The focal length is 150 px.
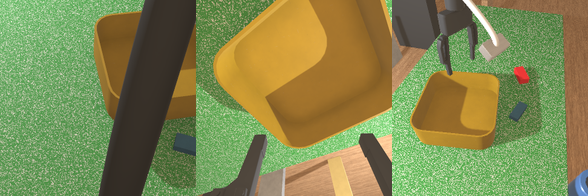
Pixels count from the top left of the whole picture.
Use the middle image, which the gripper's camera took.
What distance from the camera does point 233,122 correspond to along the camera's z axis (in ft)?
1.396

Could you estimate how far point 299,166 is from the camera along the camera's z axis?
1.728m

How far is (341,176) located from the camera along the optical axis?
1437 mm

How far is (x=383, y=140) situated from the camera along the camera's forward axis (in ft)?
4.912

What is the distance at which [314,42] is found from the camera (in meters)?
0.308

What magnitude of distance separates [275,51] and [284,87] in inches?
3.49

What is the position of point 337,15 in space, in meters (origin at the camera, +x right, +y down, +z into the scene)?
(0.085, -0.159, 0.282)

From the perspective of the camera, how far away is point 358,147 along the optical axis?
1.557 m

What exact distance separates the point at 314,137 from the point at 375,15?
272 millimetres

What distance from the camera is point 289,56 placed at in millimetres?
323

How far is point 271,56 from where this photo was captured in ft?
1.057

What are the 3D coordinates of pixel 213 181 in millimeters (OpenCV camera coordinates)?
(-329, 340, 589)

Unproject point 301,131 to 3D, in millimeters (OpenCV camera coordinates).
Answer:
(21, 92, 394)

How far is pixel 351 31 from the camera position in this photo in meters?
0.297

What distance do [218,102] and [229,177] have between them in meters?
0.359
